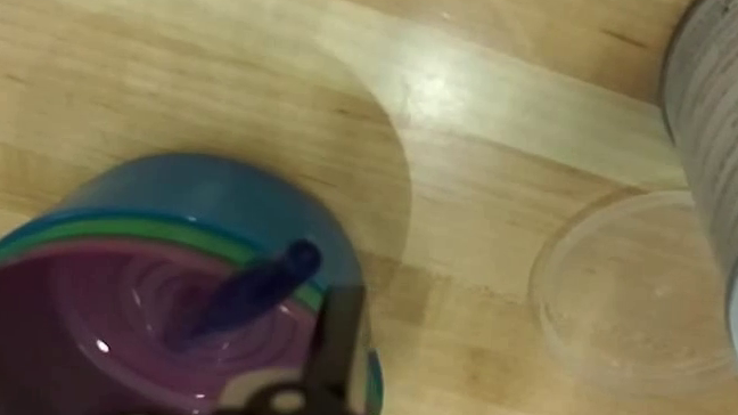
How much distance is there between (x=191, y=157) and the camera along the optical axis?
247 millimetres

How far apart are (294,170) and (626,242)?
0.346 ft

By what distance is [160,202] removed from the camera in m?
0.213

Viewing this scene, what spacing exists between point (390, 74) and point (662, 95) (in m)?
0.075

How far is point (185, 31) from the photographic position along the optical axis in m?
0.234

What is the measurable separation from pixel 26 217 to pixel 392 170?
0.403ft

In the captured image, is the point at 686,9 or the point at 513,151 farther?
the point at 513,151

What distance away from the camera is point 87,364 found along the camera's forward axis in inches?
11.10

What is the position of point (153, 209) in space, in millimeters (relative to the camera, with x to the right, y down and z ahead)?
(-52, 1, 210)

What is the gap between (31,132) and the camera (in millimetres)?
262

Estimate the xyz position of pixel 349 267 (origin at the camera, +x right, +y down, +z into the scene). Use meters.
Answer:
(-0.006, 0.018, 0.254)

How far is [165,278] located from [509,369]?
0.123 m

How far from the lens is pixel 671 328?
0.896 feet

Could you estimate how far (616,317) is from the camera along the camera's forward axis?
27.4 cm

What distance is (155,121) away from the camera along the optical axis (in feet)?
0.832

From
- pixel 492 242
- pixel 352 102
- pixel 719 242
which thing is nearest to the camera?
pixel 719 242

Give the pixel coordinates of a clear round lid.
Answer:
(626, 285)

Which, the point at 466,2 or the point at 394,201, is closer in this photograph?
the point at 466,2
